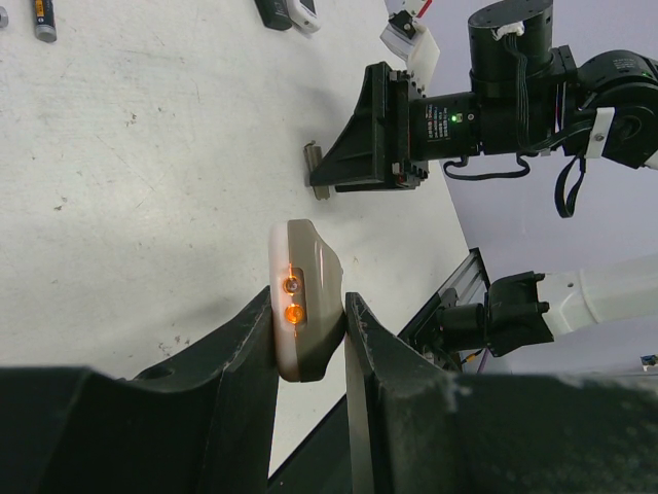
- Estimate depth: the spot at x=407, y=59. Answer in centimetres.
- 35.8 centimeters.
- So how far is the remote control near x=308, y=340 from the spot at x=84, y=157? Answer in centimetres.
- I get 19.9 centimeters.
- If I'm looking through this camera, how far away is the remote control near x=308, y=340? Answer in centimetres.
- Roughly 11.5 centimeters.
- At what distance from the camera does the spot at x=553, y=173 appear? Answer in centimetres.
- That's 72.0 centimeters.
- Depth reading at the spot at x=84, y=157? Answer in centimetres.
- The depth is 23.5 centimeters.
